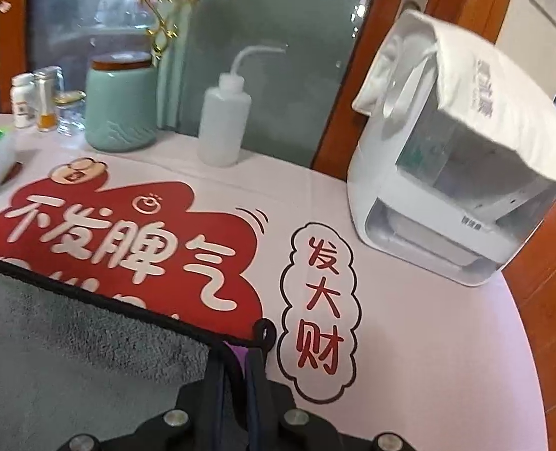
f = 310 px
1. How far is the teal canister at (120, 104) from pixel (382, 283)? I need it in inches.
Around 15.7 inches, point to point.
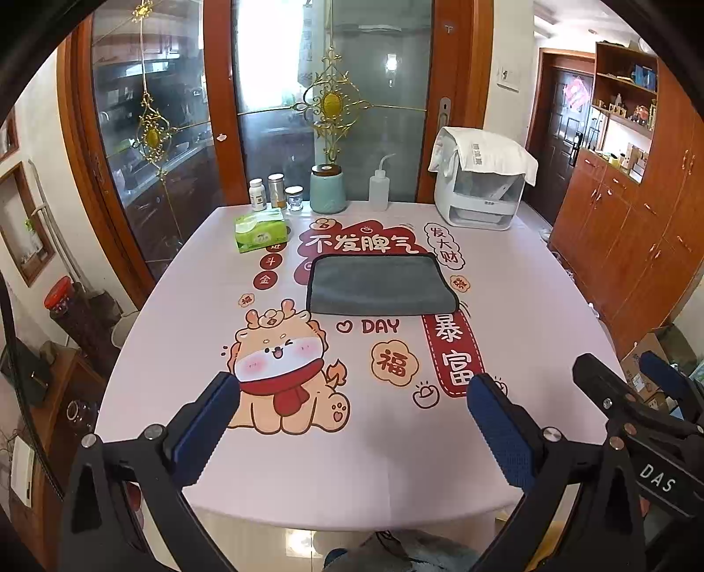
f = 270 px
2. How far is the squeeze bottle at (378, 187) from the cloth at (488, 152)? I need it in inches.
Around 13.6 inches, point to point.
